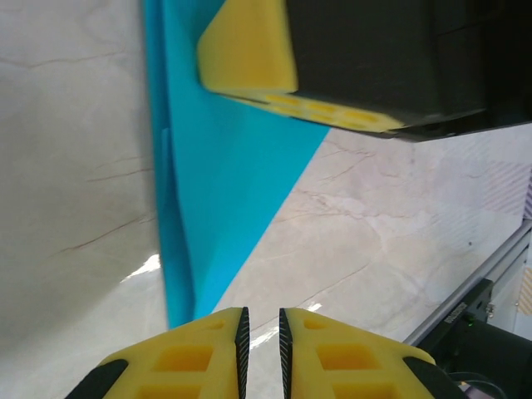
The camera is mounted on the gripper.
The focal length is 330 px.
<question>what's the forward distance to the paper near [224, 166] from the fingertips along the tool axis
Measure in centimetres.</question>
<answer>4.7 centimetres.</answer>
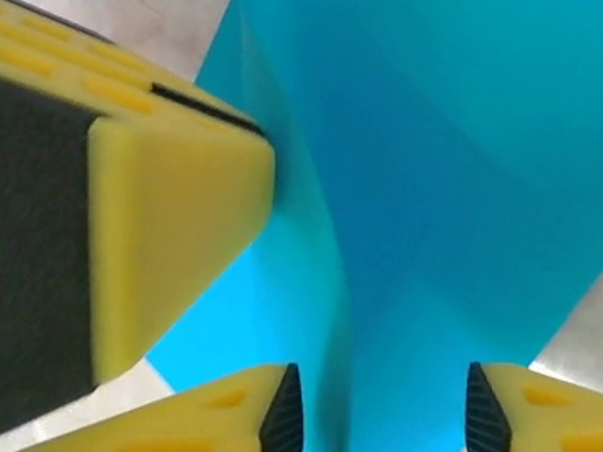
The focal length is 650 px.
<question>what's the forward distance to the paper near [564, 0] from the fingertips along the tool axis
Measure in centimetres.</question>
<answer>3.9 centimetres.</answer>
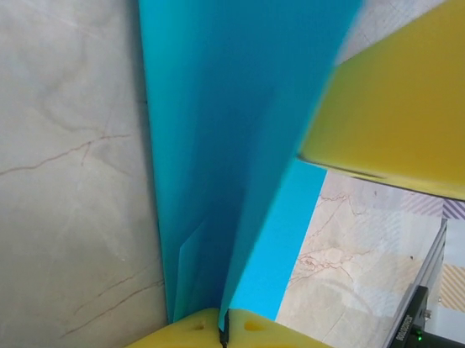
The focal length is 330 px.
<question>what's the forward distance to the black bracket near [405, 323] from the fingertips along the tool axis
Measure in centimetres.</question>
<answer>18.6 centimetres.</answer>
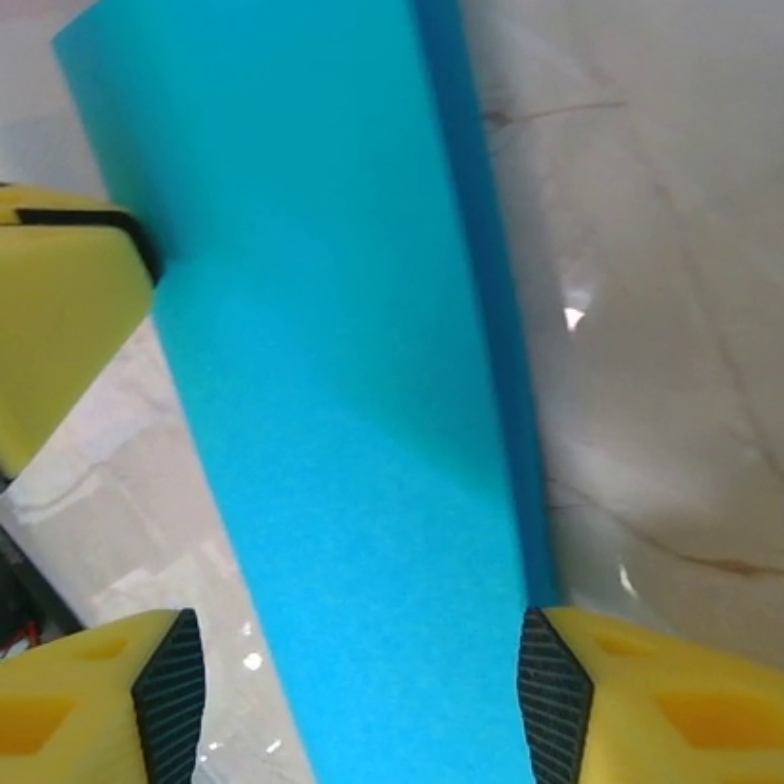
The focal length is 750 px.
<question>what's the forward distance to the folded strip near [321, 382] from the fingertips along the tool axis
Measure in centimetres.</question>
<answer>3.3 centimetres.</answer>
